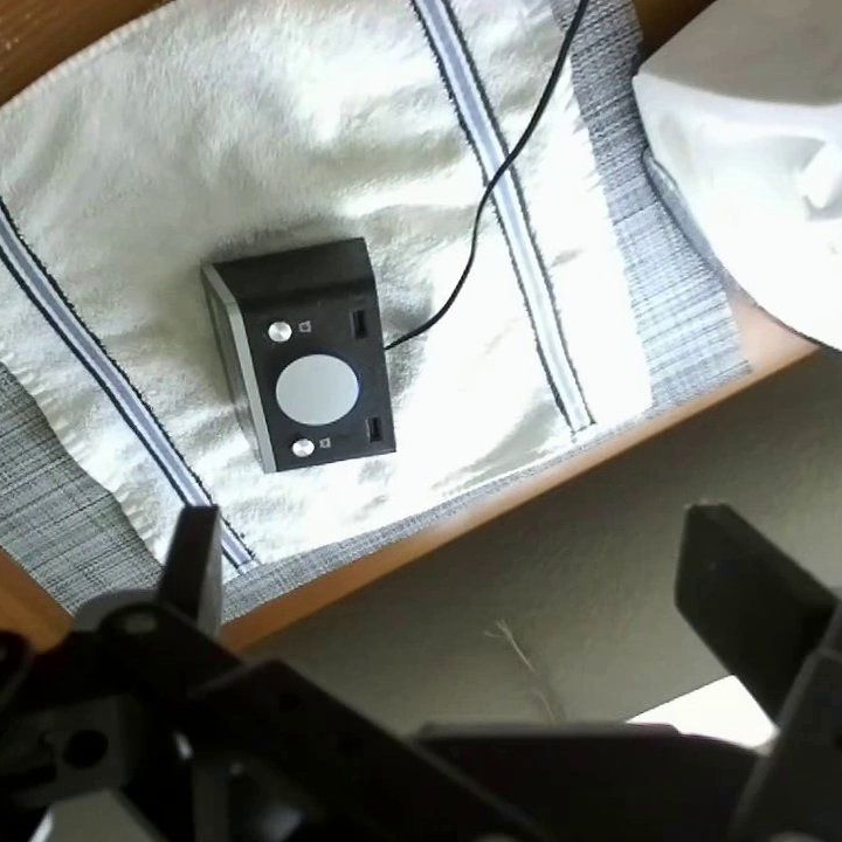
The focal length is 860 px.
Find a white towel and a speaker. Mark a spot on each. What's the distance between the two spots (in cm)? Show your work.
White towel: pixel (260, 126), depth ≈ 40.5 cm
Speaker: pixel (296, 319), depth ≈ 39.5 cm
Gap in the image plane ≈ 9.4 cm
Depth gap = 40.5 - 39.5 = 1.0 cm
Total distance = √(gap in the image plane² + depth gap²) = √(9.4² + 1.0²) = 9.5 cm
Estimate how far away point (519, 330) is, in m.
0.481
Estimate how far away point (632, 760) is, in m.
0.091
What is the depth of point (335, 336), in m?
0.402
